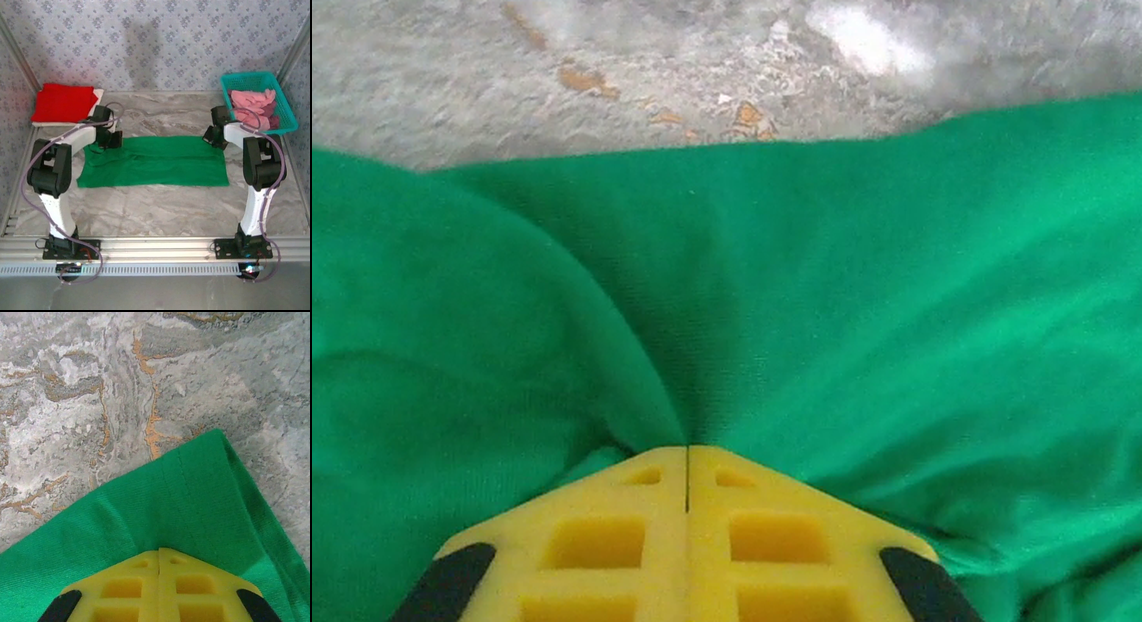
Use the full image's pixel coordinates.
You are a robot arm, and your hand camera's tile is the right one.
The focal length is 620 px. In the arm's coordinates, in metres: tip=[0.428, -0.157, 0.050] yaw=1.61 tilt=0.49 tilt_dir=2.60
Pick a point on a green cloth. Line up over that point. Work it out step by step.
Green cloth: at (921, 283)
Going straight down, the gripper lands at: (663, 450)
Offset right in the image ≈ 0.054 m
Offset up in the image ≈ 0.027 m
Image right, in the arm's axes = (cos(yaw), sin(yaw)) = (cos(1.61), sin(1.61)) = (-0.039, 0.999)
Image up, in the arm's axes = (-sin(yaw), cos(yaw)) = (-0.999, -0.039)
Move = offset right × image right + offset up × image up = 0.054 × (-0.039, 0.999) + 0.027 × (-0.999, -0.039) = (-0.029, 0.053) m
Target = tip + move = (0.428, -0.157) + (-0.029, 0.053) = (0.399, -0.104) m
Distance to move = √((-0.029)² + 0.053²) = 0.060 m
Lined up already (within 0.02 m)? 0.060 ≥ 0.02, so no
